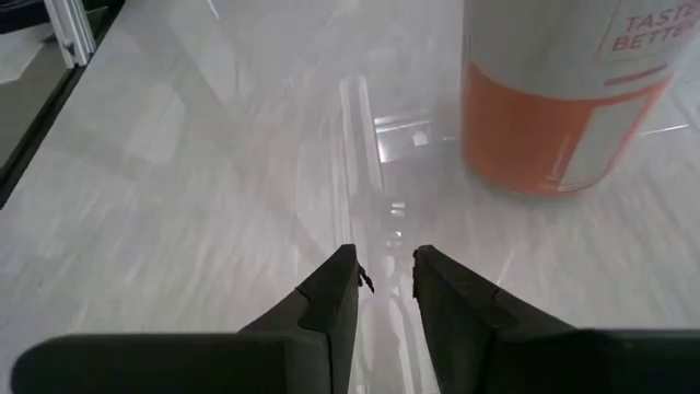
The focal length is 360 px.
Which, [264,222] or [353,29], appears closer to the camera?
[264,222]

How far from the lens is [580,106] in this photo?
0.349 feet

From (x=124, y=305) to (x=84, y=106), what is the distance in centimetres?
17.5

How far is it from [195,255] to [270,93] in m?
0.109

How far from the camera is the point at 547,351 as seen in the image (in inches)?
1.71

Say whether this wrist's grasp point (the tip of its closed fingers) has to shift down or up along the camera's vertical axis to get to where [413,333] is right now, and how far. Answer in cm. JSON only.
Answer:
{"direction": "down", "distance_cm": 3.2}

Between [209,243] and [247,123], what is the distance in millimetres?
78

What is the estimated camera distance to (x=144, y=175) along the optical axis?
205 millimetres

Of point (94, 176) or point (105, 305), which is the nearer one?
point (105, 305)

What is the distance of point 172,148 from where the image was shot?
0.213 m

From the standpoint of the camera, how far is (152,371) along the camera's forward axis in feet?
0.121

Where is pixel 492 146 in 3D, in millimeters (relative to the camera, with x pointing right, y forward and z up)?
(52, 135, 20)

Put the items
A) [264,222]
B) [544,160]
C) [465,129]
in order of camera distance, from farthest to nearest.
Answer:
[264,222] > [465,129] > [544,160]

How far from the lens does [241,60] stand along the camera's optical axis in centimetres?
25.0

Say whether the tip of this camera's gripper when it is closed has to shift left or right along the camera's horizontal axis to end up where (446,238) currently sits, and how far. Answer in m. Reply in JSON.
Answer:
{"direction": "right", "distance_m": 0.028}

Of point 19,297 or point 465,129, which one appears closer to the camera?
point 465,129

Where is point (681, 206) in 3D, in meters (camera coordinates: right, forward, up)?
(0.127, 0.138, -0.003)

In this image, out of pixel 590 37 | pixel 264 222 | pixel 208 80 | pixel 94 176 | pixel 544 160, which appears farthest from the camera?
pixel 208 80

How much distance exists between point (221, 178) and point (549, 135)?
0.509 feet

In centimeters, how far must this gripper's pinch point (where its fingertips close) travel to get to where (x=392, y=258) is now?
4.1

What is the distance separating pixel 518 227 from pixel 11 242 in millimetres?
263

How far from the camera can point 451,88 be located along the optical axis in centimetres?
19.6

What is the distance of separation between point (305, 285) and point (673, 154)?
0.547 feet

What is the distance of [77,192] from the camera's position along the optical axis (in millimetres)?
208

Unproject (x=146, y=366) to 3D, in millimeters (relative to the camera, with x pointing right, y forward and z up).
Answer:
(-22, 37, -17)

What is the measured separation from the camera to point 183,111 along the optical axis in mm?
231

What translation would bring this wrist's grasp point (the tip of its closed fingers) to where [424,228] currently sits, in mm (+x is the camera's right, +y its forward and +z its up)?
(19, 45, 5)
